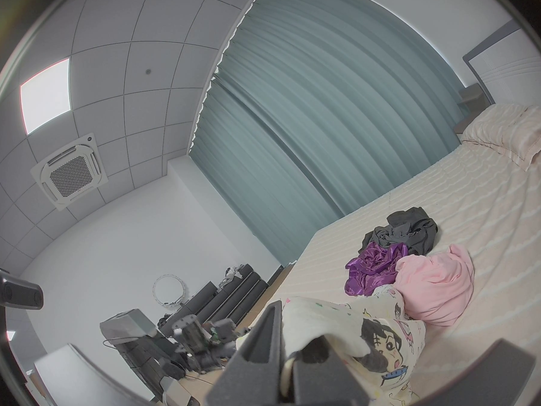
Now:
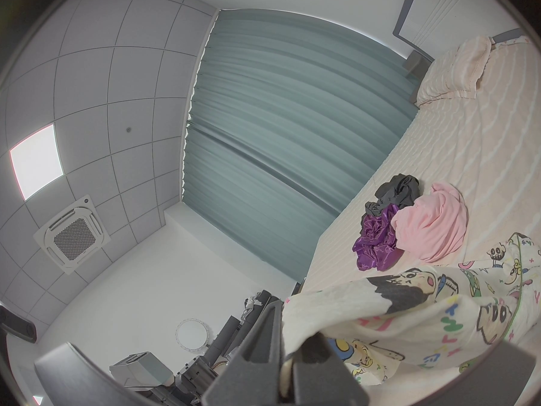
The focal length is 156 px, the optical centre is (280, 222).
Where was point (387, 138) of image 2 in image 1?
[418, 160]
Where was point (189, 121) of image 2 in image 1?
[216, 74]
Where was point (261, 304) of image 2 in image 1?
[242, 278]
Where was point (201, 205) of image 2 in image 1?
[207, 164]
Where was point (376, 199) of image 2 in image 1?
[386, 224]
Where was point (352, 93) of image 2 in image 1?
[398, 99]
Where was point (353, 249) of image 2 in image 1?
[346, 266]
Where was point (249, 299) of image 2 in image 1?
[231, 269]
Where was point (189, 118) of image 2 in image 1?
[216, 72]
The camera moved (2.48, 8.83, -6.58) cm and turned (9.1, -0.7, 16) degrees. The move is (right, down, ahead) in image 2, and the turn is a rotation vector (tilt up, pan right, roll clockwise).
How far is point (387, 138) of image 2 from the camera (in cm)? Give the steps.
Match in image 1: (418, 160)
Lens distortion: too large to triangulate
Depth ≈ 116.4 cm
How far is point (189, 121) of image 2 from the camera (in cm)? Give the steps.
Match in image 1: (216, 74)
Lens distortion: too large to triangulate
Depth ≈ 187.1 cm
